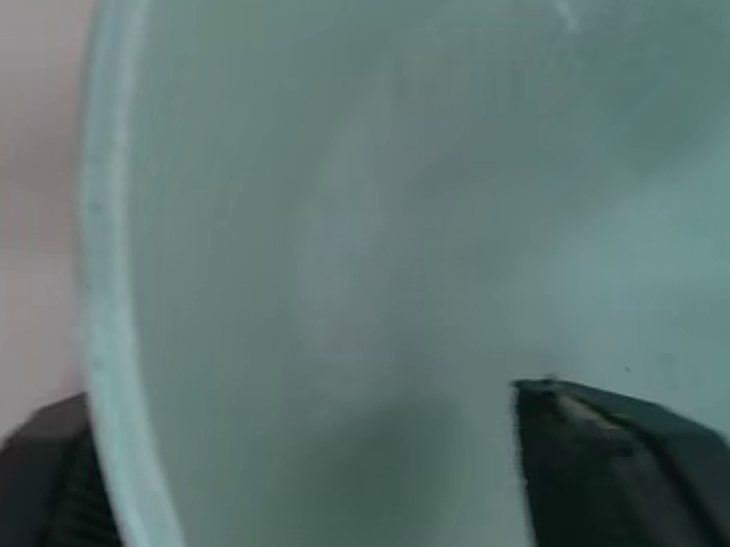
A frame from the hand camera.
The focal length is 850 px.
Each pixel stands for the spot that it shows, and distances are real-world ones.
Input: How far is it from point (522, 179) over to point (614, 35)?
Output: approx. 0.02 m
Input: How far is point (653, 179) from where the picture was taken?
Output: approx. 0.12 m
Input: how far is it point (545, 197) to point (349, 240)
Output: approx. 0.03 m
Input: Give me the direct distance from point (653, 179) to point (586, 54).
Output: approx. 0.02 m
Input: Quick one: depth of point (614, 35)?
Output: approx. 0.12 m
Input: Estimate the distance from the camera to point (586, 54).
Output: approx. 0.12 m
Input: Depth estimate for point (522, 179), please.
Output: approx. 0.12 m
